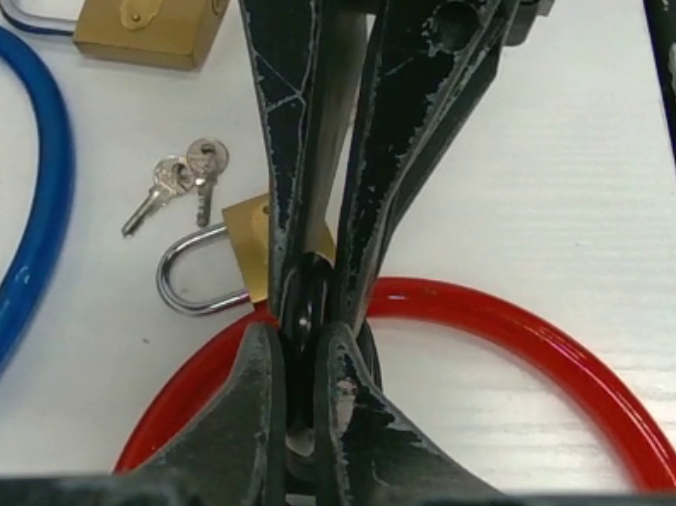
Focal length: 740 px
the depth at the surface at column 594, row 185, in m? 0.245 meters
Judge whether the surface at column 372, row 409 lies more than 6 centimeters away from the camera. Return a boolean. true
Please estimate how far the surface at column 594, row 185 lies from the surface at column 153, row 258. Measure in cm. 14.9 centimeters
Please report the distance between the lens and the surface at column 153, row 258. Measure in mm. 249 millimeters
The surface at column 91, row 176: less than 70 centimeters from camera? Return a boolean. true
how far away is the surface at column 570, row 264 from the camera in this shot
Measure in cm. 23.4 centimeters
